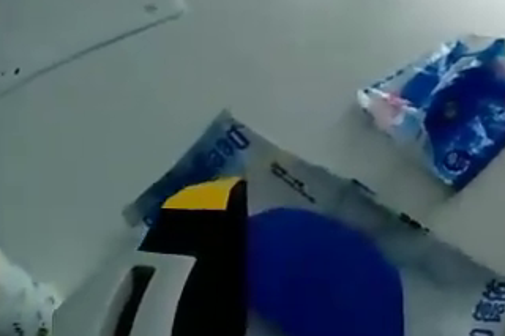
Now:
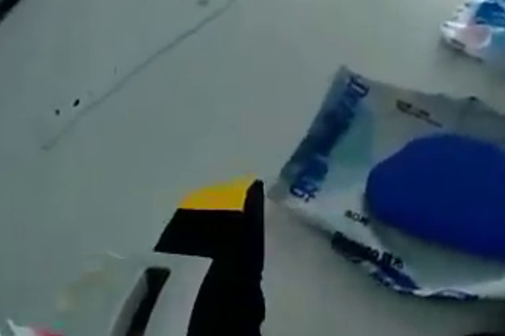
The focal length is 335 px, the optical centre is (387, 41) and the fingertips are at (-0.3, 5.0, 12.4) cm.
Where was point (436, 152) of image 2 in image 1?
[300, 228]
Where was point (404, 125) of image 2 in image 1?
[275, 190]
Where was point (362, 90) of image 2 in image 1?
[241, 142]
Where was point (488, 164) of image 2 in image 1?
[353, 258]
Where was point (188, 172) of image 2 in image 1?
[76, 178]
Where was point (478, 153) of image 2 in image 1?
[346, 243]
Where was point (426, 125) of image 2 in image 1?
[299, 197]
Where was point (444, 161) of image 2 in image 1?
[306, 241]
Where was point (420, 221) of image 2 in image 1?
[267, 297]
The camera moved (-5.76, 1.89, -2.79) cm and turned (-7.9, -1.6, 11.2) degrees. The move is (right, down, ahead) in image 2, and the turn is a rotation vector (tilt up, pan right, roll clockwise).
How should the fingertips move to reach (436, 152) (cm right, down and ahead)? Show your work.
Match in image 1: (300, 228)
Lens distortion: too large to triangulate
Depth ≈ 20.4 cm
Right of the camera ≈ 3.1 cm
Down from the camera ≈ 7.0 cm
Offset = (right, down, depth) - fingertips = (3.1, 7.0, 20.4) - (-0.3, 5.0, 12.4) = (3.4, 2.0, 8.0) cm
If I closed now, would that point be between the fingertips? no
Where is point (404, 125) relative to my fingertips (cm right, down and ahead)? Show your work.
Match in image 1: (275, 190)
Lens distortion: too large to triangulate
Depth ≈ 21.8 cm
Right of the camera ≈ 1.2 cm
Down from the camera ≈ 5.6 cm
Offset = (right, down, depth) - fingertips = (1.2, 5.6, 21.8) - (-0.3, 5.0, 12.4) = (1.5, 0.6, 9.4) cm
If I closed now, would that point be between the fingertips? no
